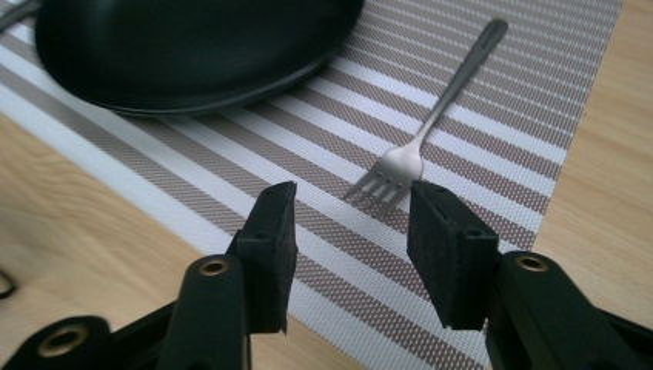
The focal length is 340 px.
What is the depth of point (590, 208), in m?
0.167
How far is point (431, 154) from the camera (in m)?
0.185
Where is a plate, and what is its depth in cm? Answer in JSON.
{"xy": [193, 47], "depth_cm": 22.1}
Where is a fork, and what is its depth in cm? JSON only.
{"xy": [431, 122], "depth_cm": 19.3}
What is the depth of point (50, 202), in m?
0.180
